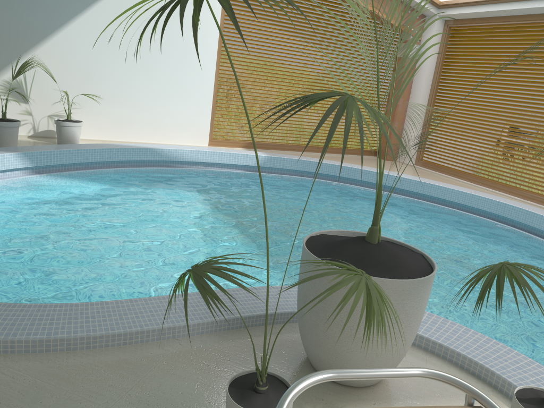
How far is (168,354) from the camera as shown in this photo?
239 centimetres

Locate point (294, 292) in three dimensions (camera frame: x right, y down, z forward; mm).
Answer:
(148, 584, 3094)

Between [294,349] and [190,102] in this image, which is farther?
[190,102]

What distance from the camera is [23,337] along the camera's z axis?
7.32 feet

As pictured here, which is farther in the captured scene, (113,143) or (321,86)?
(321,86)

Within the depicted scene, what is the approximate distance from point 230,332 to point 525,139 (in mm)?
7477

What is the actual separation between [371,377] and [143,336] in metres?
1.58

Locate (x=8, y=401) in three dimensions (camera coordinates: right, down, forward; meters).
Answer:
(-1.08, 0.81, 1.93)

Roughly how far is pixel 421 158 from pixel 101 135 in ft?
21.3

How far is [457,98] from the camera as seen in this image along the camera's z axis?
31.4 feet

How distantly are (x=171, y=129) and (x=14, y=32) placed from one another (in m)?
2.79

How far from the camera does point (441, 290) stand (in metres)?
4.33

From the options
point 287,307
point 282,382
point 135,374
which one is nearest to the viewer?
point 282,382

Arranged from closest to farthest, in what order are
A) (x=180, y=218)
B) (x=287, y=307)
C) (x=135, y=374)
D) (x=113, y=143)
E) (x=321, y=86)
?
(x=135, y=374) < (x=287, y=307) < (x=180, y=218) < (x=113, y=143) < (x=321, y=86)

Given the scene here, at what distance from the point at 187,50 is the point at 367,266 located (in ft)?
23.0

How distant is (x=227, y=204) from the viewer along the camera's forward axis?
6214 millimetres

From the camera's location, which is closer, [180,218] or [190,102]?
[180,218]

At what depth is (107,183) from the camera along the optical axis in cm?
643

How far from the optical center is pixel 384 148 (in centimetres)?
1044

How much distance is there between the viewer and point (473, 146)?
47.7ft

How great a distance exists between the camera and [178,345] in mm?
2477

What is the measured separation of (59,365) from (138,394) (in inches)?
16.7

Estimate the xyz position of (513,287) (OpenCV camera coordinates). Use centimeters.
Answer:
(89, 31, 174)
